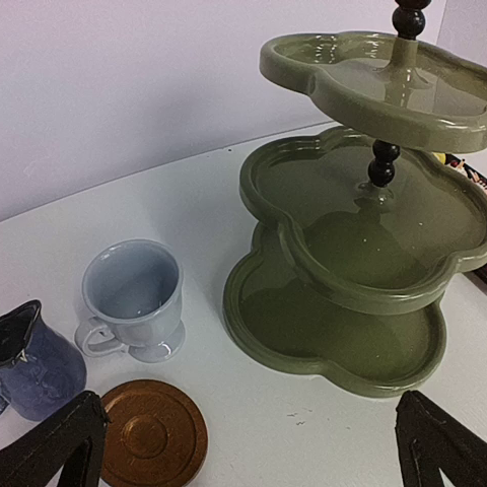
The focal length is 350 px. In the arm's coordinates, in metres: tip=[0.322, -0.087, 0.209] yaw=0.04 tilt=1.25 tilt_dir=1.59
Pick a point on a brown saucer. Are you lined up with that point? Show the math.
Brown saucer: at (157, 436)
Where the gripper would land if it went straight down: (242, 483)
Gap right in the picture ≈ -0.074 m
Gap up in the picture ≈ 0.036 m
Picture right, in the arm's axes = (cos(yaw), sin(yaw)) = (cos(0.04), sin(0.04)) = (0.999, 0.040)
Picture up, in the arm's axes = (-sin(yaw), cos(yaw)) = (-0.040, 0.999)
Move = gap right × picture right + gap up × picture up = -0.074 × (0.999, 0.040) + 0.036 × (-0.040, 0.999) = (-0.075, 0.033) m
New position = tip + move = (0.322, -0.087) + (-0.075, 0.033) = (0.247, -0.054) m
Length of the move = √((-0.075)² + 0.033²) = 0.082 m
Lined up (within 0.02 m)? 0.082 ≥ 0.02, so no
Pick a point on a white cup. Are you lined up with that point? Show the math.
White cup: at (133, 279)
Where the gripper would land if it went straight down: (242, 483)
Gap right in the picture ≈ -0.108 m
Gap up in the picture ≈ 0.169 m
Picture right, in the arm's axes = (cos(yaw), sin(yaw)) = (cos(0.04), sin(0.04)) = (0.999, 0.040)
Picture up, in the arm's axes = (-sin(yaw), cos(yaw)) = (-0.040, 0.999)
Move = gap right × picture right + gap up × picture up = -0.108 × (0.999, 0.040) + 0.169 × (-0.040, 0.999) = (-0.115, 0.165) m
New position = tip + move = (0.322, -0.087) + (-0.115, 0.165) = (0.207, 0.078) m
Length of the move = √((-0.115)² + 0.165²) = 0.201 m
Lined up (within 0.02 m)? 0.201 ≥ 0.02, so no
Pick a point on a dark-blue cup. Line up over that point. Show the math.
Dark-blue cup: at (36, 369)
Where the gripper would land if it went straight down: (242, 483)
Gap right in the picture ≈ -0.175 m
Gap up in the picture ≈ 0.063 m
Picture right, in the arm's axes = (cos(yaw), sin(yaw)) = (cos(0.04), sin(0.04)) = (0.999, 0.040)
Picture up, in the arm's axes = (-sin(yaw), cos(yaw)) = (-0.040, 0.999)
Move = gap right × picture right + gap up × picture up = -0.175 × (0.999, 0.040) + 0.063 × (-0.040, 0.999) = (-0.177, 0.056) m
New position = tip + move = (0.322, -0.087) + (-0.177, 0.056) = (0.145, -0.031) m
Length of the move = √((-0.177)² + 0.056²) = 0.186 m
Lined up to begin with (within 0.02 m)? 0.186 ≥ 0.02, so no
